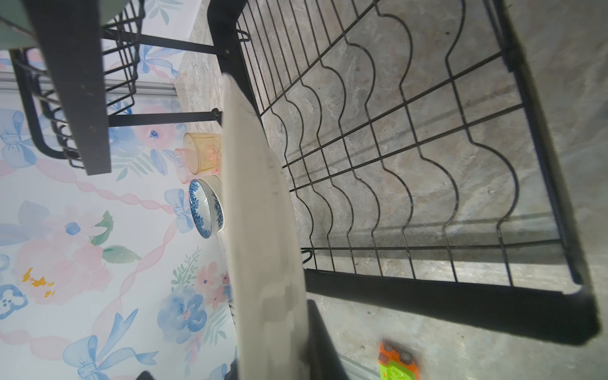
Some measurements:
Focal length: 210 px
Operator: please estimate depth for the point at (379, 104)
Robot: Roughly 22.8 cm.
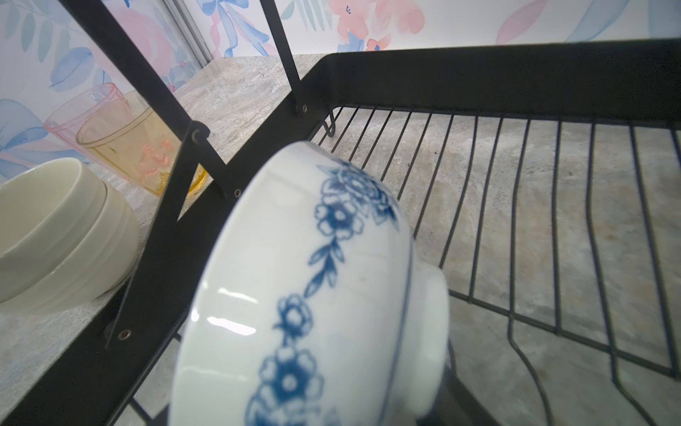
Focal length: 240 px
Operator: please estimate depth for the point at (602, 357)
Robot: Roughly 11.7 cm.
